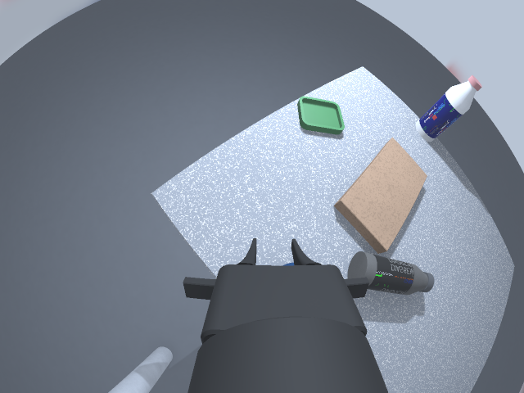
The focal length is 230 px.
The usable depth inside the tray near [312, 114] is 0.3 inches.
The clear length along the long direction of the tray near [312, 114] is 2.6 inches.
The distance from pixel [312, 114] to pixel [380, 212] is 7.5 inches.
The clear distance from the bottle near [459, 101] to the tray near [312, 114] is 8.4 inches.
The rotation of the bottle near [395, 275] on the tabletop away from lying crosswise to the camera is 15 deg.
